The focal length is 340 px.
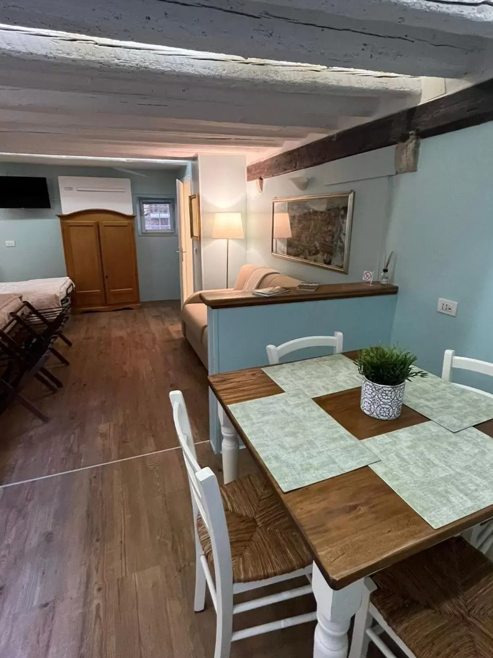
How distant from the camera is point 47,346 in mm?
2953

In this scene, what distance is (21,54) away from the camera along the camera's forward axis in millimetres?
1318

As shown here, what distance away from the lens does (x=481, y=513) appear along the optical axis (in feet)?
2.81

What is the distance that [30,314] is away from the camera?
365 cm

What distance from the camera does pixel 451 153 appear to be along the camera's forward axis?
1797 millimetres

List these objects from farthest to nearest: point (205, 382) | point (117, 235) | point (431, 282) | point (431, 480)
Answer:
point (117, 235) → point (205, 382) → point (431, 282) → point (431, 480)

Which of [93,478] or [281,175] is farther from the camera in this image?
[281,175]

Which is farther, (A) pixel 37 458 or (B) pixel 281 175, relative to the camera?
(B) pixel 281 175

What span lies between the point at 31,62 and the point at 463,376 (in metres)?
2.64

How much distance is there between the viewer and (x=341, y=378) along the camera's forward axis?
4.99 feet

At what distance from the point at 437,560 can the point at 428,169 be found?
192 centimetres

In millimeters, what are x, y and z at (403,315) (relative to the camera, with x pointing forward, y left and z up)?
(2303, -1071, 104)

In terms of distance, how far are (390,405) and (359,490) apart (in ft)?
1.22

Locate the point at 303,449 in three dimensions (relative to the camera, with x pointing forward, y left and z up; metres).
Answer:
(1.08, -0.18, -0.37)

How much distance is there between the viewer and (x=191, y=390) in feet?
10.2

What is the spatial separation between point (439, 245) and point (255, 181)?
9.23 feet

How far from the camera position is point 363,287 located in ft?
7.47

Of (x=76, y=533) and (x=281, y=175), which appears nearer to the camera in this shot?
(x=76, y=533)

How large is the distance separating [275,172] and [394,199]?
1.84 m

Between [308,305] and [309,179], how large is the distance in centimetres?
156

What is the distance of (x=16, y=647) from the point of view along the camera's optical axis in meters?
1.33

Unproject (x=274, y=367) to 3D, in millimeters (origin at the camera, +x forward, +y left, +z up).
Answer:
(1617, -135, -172)

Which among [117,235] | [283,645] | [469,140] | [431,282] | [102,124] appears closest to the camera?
[283,645]
